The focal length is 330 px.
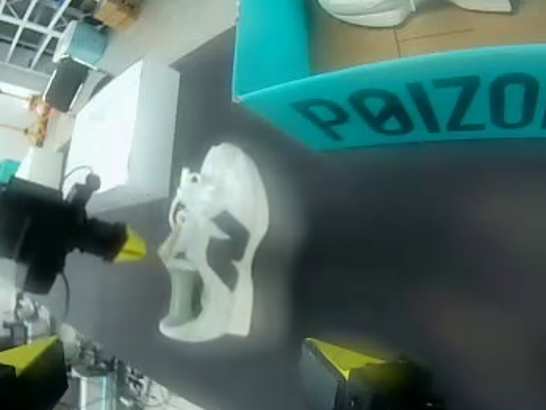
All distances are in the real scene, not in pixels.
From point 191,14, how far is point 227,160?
2151 millimetres

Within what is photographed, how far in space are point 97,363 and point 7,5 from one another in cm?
413.8

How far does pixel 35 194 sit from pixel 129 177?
288mm

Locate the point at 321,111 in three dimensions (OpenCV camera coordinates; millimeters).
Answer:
(52, -93, 326)

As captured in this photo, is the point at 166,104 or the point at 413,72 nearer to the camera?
the point at 413,72

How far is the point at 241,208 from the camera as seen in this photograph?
0.447 metres

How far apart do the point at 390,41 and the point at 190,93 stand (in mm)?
416

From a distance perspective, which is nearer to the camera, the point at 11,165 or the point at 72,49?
the point at 11,165

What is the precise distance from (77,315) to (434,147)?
963 millimetres

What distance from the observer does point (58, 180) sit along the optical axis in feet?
3.602

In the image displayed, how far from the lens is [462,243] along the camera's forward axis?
12.23 inches

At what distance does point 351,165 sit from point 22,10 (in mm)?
4491

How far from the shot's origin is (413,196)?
0.353 meters

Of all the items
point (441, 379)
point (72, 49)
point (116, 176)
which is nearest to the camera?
point (441, 379)

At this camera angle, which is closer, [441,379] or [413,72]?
[413,72]

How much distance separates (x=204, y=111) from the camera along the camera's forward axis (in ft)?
1.971

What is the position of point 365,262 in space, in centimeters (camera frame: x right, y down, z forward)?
(11.0, 6.4, 37.5)

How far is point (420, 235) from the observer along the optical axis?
13.45 inches

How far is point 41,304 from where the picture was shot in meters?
1.049

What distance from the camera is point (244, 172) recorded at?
47.2 centimetres

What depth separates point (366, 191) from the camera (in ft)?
1.280

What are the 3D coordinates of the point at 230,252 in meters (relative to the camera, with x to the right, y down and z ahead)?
(-0.055, 0.063, 0.433)

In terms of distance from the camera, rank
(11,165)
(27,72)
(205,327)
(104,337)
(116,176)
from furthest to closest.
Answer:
(27,72) > (11,165) > (104,337) > (116,176) > (205,327)
